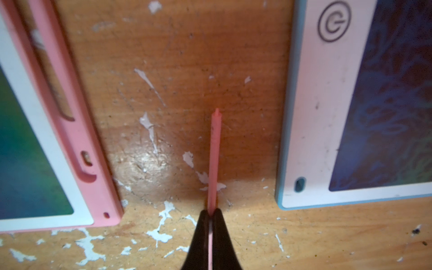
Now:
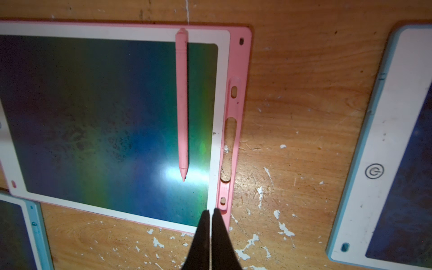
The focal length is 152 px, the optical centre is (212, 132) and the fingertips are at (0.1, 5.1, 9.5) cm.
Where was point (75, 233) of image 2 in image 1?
out of view
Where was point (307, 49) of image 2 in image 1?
out of view
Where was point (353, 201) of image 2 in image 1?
[303, 100]
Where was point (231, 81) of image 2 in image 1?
out of view
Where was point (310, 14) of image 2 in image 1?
out of view
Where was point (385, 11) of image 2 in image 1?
out of view
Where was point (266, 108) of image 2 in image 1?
out of view
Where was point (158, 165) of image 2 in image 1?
out of view
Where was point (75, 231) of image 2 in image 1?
out of view
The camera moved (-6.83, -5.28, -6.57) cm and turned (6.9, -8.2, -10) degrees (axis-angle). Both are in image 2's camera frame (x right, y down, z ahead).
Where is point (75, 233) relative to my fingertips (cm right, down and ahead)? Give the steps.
Same point in image 1: out of view, so can't triangulate
Depth by eye: about 20.6 cm
Right of the camera: about -18.7 cm
Down from the camera: about 12.9 cm
Offset = (right, down, depth) - fingertips = (-18.7, 12.9, 20.6) - (0.1, 5.1, 9.5) = (-18.8, 7.8, 11.1) cm
Between the fingers? no
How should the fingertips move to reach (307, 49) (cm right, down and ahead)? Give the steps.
Same point in image 1: out of view, so can't triangulate
Depth by eye: about 11.3 cm
Right of the camera: about 7.2 cm
Down from the camera: about -5.8 cm
Offset = (right, down, depth) - fingertips = (7.2, -5.8, 11.3) - (0.1, 5.1, 9.5) = (7.1, -10.9, 1.8) cm
Between the fingers? no
